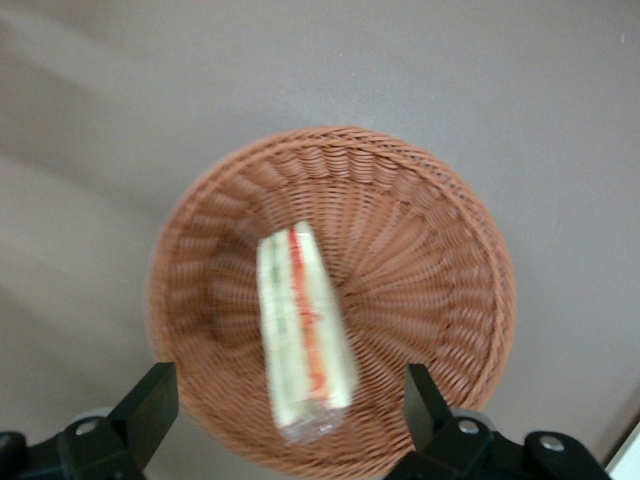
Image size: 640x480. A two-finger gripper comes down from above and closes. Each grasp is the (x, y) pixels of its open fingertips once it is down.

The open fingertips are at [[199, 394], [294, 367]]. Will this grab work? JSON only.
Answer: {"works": false, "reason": "finger_hits_object"}

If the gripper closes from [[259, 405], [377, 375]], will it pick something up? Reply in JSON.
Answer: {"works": true}

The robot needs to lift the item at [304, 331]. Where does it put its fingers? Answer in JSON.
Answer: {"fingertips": [[257, 373], [357, 356]]}

